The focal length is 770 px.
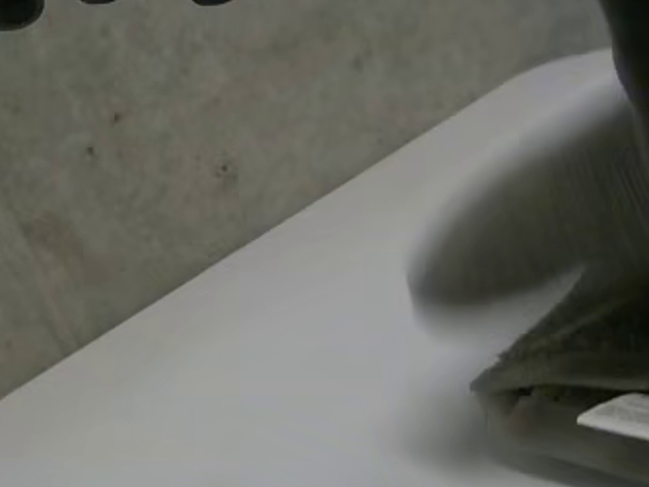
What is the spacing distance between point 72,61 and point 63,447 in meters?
0.355

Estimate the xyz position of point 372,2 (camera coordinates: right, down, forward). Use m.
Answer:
(0.050, -0.263, 0.844)

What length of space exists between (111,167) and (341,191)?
0.779ft

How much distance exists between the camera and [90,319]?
0.672 meters

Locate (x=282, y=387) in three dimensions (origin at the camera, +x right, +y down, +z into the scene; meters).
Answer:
(-0.024, 0.079, 0.420)

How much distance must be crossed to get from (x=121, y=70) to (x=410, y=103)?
0.340 metres

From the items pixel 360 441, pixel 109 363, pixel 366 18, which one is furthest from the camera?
pixel 366 18

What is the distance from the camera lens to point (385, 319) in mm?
448

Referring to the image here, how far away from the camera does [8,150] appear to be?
24.81 inches

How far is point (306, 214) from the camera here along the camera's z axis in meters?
0.769

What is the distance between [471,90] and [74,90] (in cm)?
47.7

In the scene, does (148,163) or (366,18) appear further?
(366,18)

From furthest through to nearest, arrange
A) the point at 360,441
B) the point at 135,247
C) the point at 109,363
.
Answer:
1. the point at 135,247
2. the point at 109,363
3. the point at 360,441

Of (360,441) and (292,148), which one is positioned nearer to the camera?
(360,441)

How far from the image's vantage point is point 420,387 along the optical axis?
36.2 cm

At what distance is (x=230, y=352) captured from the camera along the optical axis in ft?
1.645

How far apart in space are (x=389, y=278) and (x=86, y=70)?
1.150 ft

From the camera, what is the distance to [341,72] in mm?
822

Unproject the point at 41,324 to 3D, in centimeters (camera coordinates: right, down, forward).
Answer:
(-24.8, 7.2, 64.8)

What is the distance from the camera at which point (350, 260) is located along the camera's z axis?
22.51 inches

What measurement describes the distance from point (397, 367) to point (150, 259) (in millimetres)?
375

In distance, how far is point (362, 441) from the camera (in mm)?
338

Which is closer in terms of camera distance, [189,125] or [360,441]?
[360,441]
